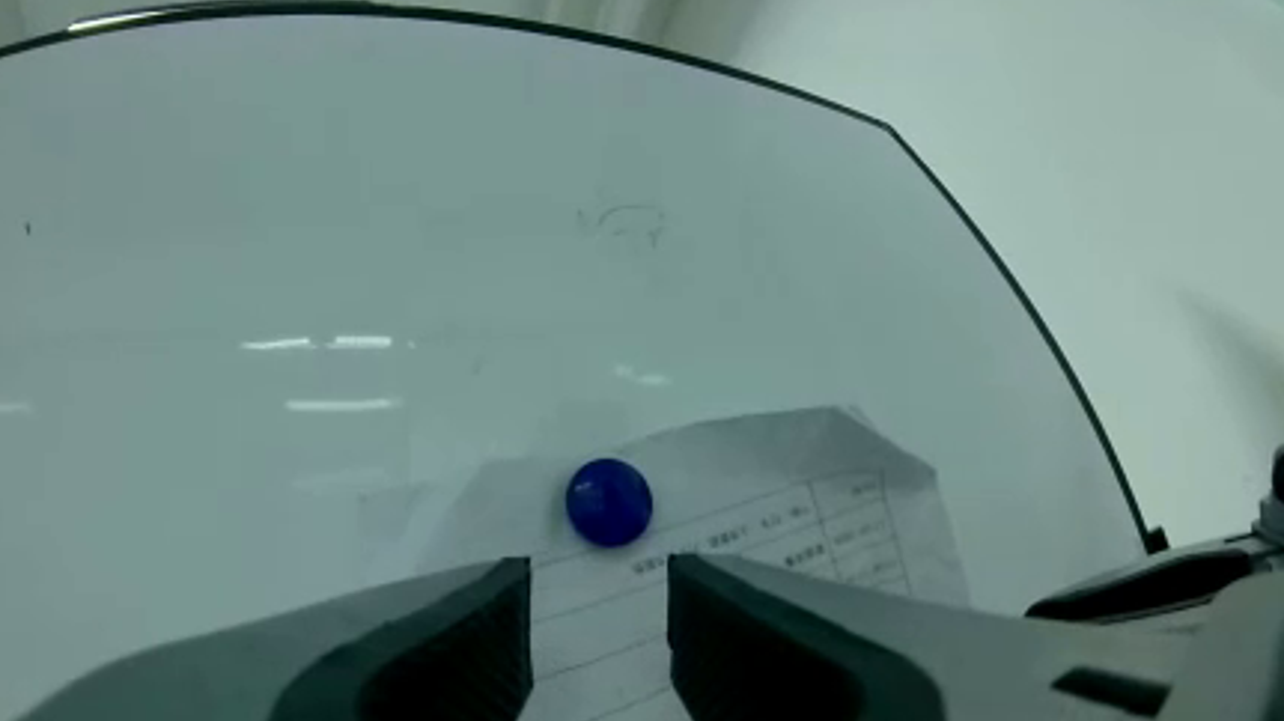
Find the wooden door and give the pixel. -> no wooden door visible
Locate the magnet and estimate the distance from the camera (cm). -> 606,504, 13.9cm
